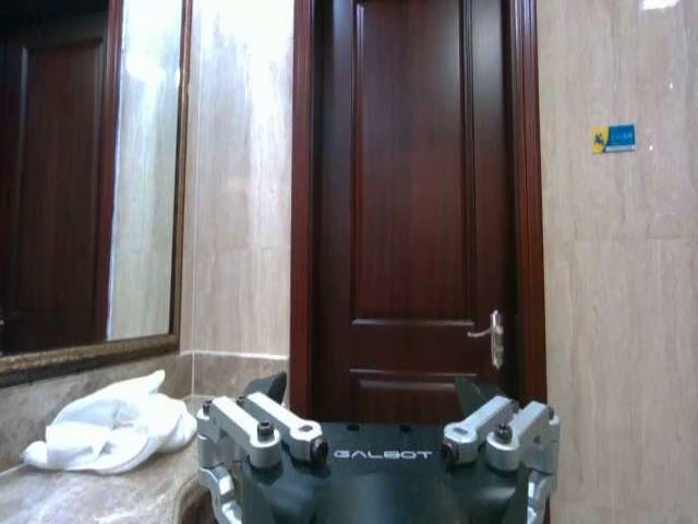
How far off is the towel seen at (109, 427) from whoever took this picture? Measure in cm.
75.7 cm from the camera.
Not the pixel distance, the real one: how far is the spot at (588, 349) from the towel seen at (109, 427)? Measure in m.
Somewhere around 1.253 m.
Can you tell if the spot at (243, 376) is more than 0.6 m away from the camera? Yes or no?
yes
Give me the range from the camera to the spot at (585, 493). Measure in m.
Roughly 1.033 m.
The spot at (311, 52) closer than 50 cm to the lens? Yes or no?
no
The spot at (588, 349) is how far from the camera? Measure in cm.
I'd say 105.3 cm.
